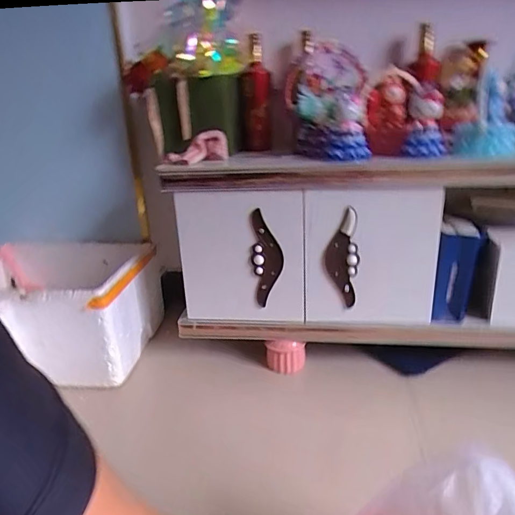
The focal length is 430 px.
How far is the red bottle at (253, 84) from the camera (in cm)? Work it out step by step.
Opposite edges: (256, 32), (255, 151)
True size: about 27.5 cm
Size in pixels = sqrt((256 - 255)^2 + (151 - 32)^2) = 119 px
Depth = focal length * true size / size in pixels = 430 * 27.5 / 119 = 99.4 cm
